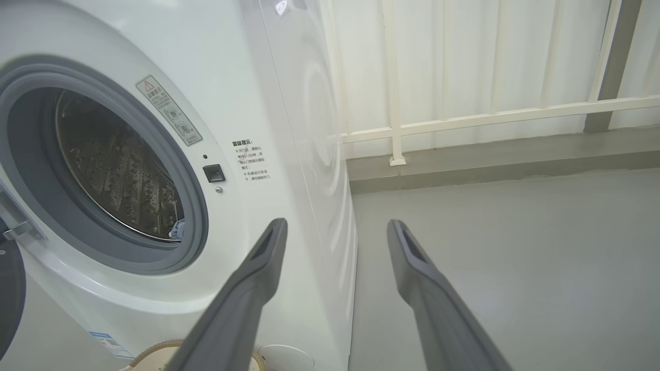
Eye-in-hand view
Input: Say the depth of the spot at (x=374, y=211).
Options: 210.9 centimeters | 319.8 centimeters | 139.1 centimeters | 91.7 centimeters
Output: 91.7 centimeters
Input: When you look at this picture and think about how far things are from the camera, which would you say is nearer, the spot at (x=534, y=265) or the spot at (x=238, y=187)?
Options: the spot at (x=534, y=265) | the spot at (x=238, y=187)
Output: the spot at (x=238, y=187)
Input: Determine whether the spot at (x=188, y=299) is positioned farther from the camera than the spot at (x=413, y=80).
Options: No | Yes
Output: No
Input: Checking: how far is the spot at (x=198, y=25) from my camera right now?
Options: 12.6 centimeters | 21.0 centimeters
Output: 21.0 centimeters
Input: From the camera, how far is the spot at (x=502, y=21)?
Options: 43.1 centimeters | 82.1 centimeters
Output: 82.1 centimeters
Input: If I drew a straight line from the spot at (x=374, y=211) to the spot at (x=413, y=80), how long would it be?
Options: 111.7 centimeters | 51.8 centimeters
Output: 51.8 centimeters
